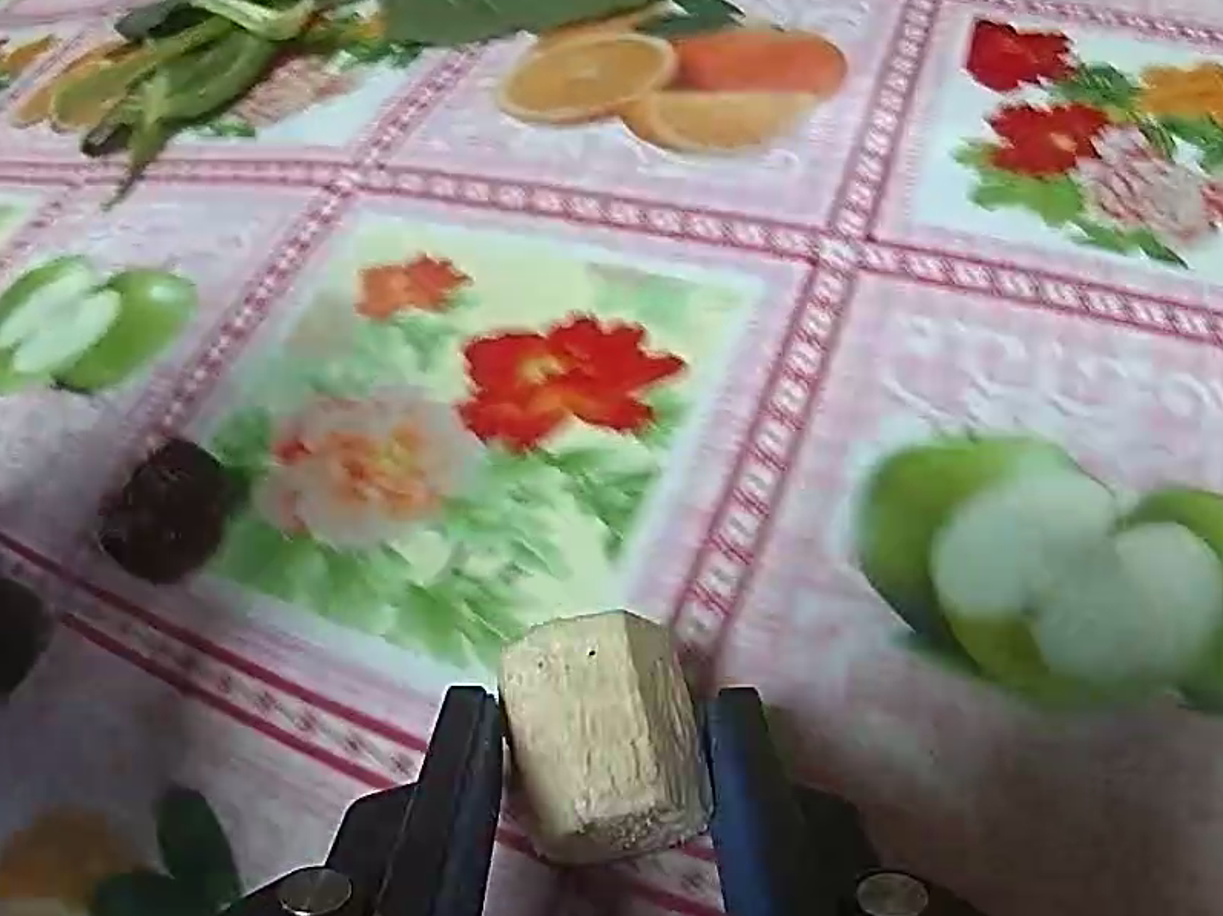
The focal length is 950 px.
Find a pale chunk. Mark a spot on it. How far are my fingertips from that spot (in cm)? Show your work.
Where the fingertips would meet: at (599, 732), depth ≈ 12.9 cm
Pale chunk: at (594, 692), depth ≈ 11.4 cm
Forward = object depth - fingertip depth = 11.4 - 12.9 = -1.5 cm
Right of the fingertips ≈ -0.1 cm
Down from the fingertips ≈ -0.9 cm
Distance = √(forward² + right² + down²) = √((-1.5)² + (-0.1)² + (-0.9)²) = 1.8 cm
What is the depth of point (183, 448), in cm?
18.2
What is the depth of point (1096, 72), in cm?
20.2
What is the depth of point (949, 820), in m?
0.116
